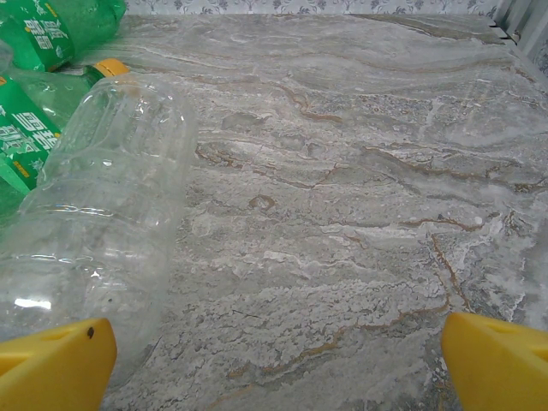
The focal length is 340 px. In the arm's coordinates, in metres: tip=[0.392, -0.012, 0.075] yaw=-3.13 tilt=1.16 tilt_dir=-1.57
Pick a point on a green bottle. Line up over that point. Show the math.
Green bottle: at (46, 32)
Where the gripper would land: (278, 384)
Gap right in the picture ≈ -0.173 m
Gap up in the picture ≈ 0.234 m
Picture right, in the arm's axes = (cos(yaw), sin(yaw)) = (cos(-3.13), sin(-3.13)) = (-1.000, -0.012)
Picture up, in the arm's axes = (-sin(yaw), cos(yaw)) = (0.012, -1.000)
Move = gap right · picture right + gap up · picture up = -0.173 · (-1.000, -0.012) + 0.234 · (0.012, -1.000) = (0.176, -0.232) m
Goal = tip + move = (0.392, -0.012) + (0.176, -0.232) = (0.568, -0.244) m
Length of the move = √(0.176² + (-0.232)²) = 0.291 m
Already lined up (within 0.02 m)? 0.291 ≥ 0.02, so no
